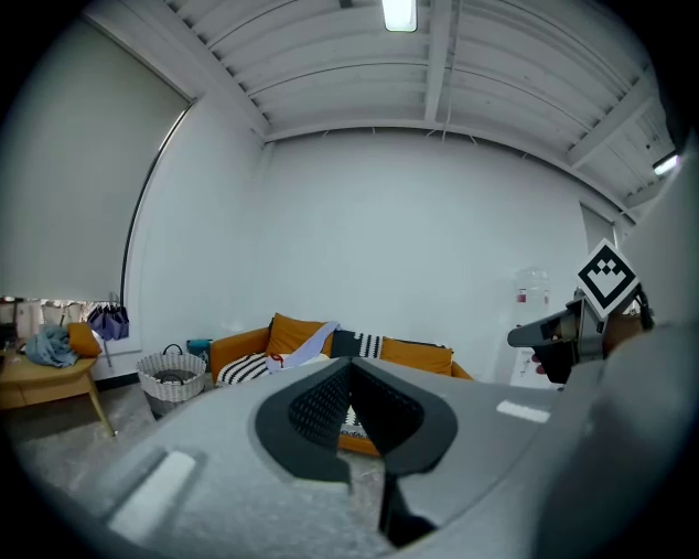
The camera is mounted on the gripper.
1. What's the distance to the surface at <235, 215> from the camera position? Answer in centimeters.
156.8 centimeters
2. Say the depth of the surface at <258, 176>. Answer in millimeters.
1681 millimeters
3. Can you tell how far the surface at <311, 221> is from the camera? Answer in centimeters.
152.8 centimeters
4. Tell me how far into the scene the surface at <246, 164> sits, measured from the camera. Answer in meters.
1.542 meters
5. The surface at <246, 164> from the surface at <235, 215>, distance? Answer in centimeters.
64.3 centimeters
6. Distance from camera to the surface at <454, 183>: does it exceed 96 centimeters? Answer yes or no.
yes
